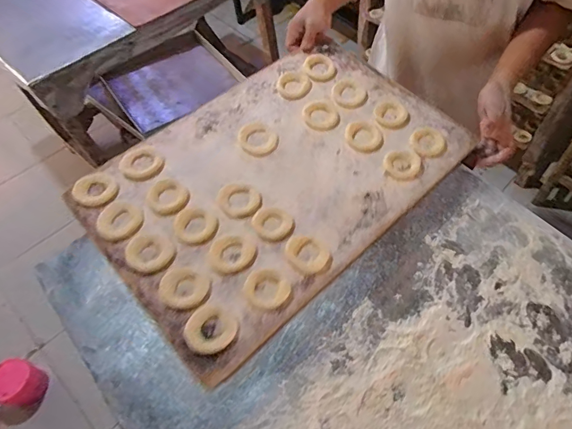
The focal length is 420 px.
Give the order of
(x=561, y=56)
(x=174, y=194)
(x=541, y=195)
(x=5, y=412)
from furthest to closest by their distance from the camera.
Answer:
(x=541, y=195) → (x=5, y=412) → (x=561, y=56) → (x=174, y=194)

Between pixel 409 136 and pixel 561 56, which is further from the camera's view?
pixel 561 56

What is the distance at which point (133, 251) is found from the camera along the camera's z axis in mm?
686

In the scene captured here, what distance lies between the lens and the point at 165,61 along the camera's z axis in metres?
2.090

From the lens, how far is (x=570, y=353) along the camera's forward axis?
0.533 m

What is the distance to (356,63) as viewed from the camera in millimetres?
855

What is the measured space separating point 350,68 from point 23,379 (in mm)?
1405

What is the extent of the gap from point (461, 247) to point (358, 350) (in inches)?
8.81

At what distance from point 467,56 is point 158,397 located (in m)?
0.817

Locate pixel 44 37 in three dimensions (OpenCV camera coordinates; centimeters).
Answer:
(-73.2, -54.6, 140.2)

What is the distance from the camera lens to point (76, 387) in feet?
5.055

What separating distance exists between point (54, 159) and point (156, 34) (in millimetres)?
988

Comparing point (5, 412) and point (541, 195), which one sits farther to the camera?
point (541, 195)

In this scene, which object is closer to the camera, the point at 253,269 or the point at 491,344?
the point at 491,344

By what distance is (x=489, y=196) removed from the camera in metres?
0.672

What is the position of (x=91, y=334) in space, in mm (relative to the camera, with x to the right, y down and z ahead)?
(-263, 164, 634)

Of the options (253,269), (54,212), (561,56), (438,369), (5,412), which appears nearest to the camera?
(438,369)

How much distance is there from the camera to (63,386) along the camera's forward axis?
1.552m

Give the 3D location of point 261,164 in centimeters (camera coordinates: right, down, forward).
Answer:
(-4.0, -8.7, 74.8)

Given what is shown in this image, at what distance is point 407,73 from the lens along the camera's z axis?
2.958 feet

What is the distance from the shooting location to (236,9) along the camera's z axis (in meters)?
2.465

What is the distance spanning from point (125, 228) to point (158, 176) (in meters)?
0.104

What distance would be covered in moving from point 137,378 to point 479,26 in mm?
832
